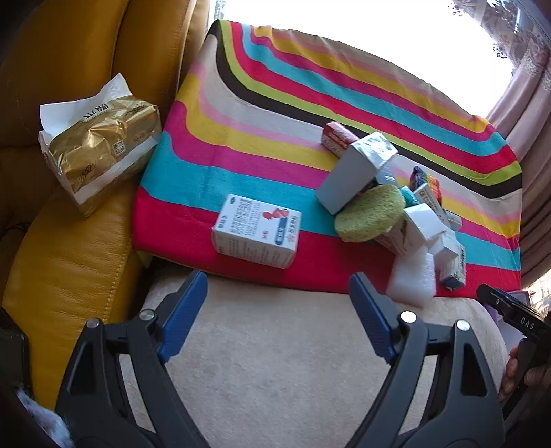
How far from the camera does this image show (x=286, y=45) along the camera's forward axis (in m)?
0.426

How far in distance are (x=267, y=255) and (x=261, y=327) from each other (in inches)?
2.36

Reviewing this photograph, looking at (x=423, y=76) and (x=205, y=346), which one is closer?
(x=205, y=346)

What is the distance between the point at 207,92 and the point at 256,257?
10.16 inches

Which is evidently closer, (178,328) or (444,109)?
(178,328)

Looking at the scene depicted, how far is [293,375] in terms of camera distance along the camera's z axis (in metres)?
0.105

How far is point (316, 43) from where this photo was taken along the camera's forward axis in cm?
43.1

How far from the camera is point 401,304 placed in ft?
0.552

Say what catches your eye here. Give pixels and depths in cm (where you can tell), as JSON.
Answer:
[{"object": "green sponge", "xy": [370, 212], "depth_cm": 18.6}, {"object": "yellow leather seat", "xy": [69, 269]}, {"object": "gold tissue pack", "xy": [100, 151]}]

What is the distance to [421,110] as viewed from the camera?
0.470 metres

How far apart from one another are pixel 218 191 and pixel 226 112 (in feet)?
0.521

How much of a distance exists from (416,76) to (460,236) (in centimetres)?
51.8

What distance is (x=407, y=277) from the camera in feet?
0.547

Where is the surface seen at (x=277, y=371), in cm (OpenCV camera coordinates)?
(-0.1, 9.7, 10.7)

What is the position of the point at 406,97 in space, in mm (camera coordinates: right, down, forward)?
(374, -346, 466)

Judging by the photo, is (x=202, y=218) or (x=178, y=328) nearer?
(x=178, y=328)

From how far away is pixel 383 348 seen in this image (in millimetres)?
62

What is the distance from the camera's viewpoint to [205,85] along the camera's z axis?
26.0 centimetres
